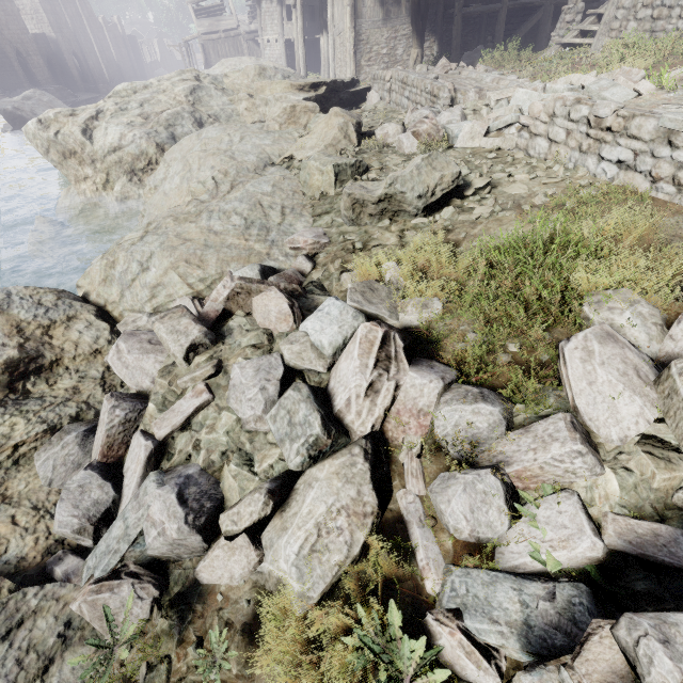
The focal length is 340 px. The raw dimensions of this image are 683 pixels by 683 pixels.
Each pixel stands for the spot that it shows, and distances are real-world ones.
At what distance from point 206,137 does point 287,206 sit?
521 centimetres

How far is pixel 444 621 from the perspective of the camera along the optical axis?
4.31ft

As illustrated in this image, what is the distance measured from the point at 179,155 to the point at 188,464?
8.46m

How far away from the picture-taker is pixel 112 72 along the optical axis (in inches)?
2361

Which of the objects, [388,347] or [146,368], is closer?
[388,347]

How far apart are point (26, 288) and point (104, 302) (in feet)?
2.37

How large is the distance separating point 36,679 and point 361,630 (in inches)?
72.2

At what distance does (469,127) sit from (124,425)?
5771mm

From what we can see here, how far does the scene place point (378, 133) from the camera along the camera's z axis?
6.04m

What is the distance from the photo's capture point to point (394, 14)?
60.0 ft

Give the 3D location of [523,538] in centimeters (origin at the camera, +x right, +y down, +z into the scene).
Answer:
(78, 84, 146)

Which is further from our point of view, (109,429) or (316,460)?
(109,429)

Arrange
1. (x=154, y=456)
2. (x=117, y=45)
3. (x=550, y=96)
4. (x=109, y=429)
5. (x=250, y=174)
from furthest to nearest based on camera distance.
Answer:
(x=117, y=45) > (x=250, y=174) > (x=550, y=96) > (x=109, y=429) > (x=154, y=456)

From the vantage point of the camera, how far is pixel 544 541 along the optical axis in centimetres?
139

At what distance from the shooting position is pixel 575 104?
11.7 ft

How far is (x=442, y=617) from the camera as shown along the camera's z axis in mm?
1330

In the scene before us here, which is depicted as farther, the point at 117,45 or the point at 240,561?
the point at 117,45

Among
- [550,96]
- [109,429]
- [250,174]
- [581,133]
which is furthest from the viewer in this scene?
[250,174]

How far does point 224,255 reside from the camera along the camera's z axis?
3.83 metres

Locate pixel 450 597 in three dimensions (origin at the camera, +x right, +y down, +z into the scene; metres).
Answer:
(0.44, 1.04, 1.39)

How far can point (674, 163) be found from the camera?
2826 millimetres

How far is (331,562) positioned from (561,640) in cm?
92

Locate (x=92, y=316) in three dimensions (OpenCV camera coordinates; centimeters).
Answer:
(-270, -27, 370)
